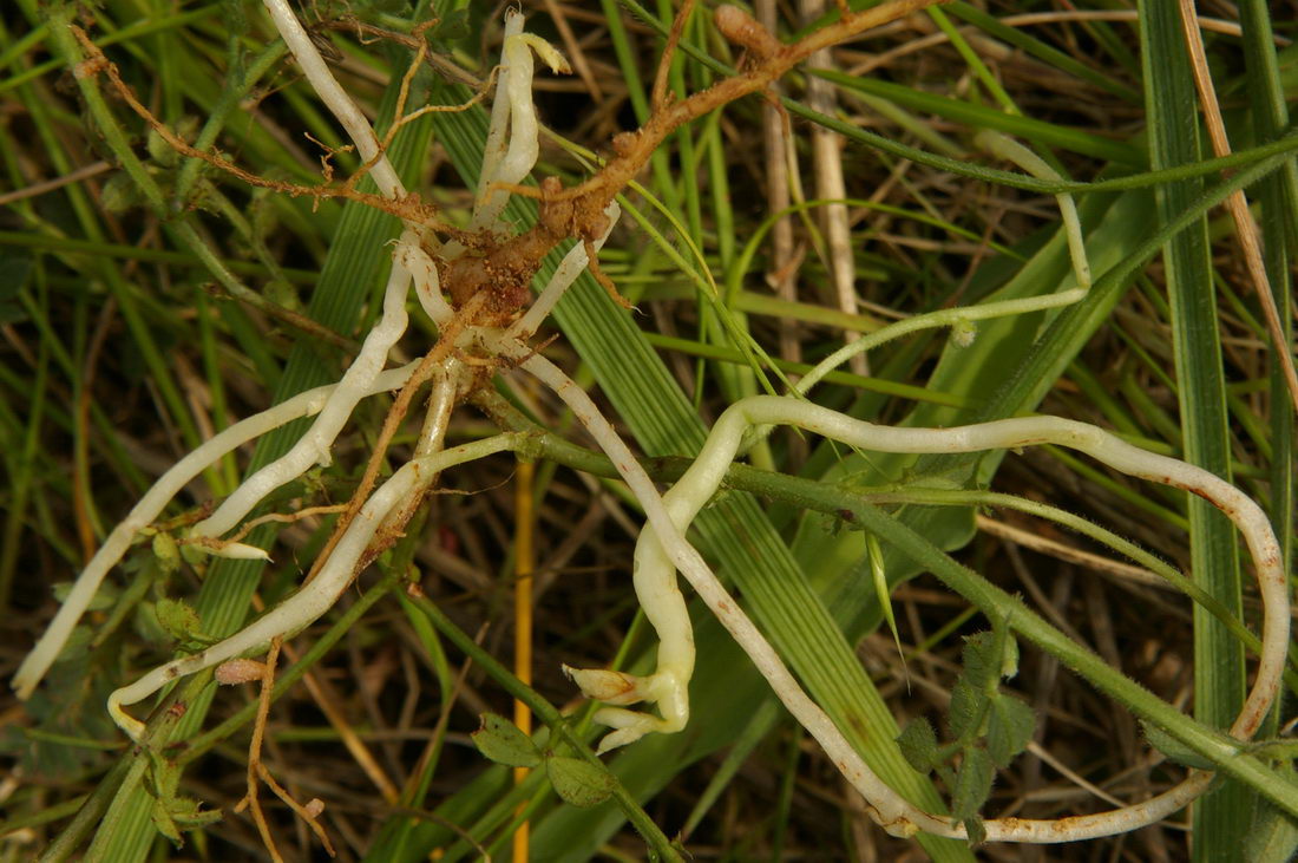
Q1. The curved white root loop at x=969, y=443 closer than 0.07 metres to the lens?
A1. no

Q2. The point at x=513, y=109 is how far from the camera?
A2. 0.141 metres

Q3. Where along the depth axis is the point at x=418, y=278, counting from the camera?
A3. 0.145 metres

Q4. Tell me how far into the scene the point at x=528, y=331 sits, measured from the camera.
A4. 0.151 metres

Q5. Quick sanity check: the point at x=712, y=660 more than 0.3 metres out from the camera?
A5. no

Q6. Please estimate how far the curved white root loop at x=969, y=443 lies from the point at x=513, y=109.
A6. 0.060 metres

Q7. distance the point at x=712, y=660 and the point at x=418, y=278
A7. 0.071 metres

